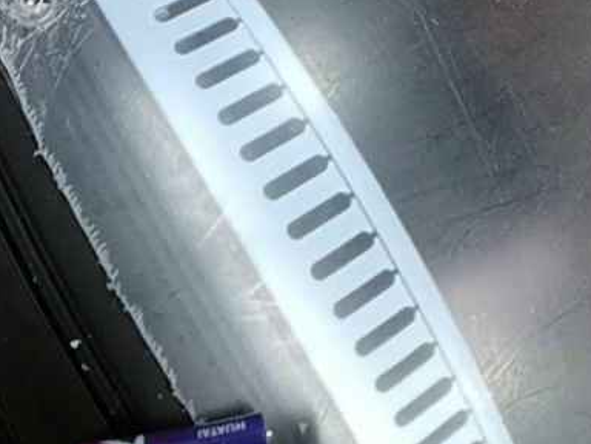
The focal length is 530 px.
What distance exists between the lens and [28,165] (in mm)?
115

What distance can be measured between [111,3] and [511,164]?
0.118 m

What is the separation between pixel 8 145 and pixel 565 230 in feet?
0.510

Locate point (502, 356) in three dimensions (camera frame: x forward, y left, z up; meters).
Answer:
(0.135, -0.058, -0.036)

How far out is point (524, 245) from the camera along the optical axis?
0.141 metres

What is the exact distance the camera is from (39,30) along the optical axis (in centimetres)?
11.8

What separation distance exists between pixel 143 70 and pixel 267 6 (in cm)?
3.7

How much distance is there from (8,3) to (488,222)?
0.142 metres

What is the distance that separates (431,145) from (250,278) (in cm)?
6.0

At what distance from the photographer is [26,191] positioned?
0.114 meters

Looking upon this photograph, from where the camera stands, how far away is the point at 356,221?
0.130 m

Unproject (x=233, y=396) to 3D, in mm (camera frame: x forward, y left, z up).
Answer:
(118, 14, -40)

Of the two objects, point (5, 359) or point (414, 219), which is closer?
point (5, 359)

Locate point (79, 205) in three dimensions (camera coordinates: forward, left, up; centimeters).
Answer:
(11.5, 5.0, 0.4)

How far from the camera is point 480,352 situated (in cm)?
13.4

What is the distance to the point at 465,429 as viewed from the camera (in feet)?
0.427

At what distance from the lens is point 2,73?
115 millimetres

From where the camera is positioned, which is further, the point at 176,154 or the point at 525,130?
the point at 525,130

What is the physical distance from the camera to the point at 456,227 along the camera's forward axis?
13.6 cm

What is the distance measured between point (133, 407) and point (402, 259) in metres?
0.074

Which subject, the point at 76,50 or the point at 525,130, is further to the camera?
the point at 525,130
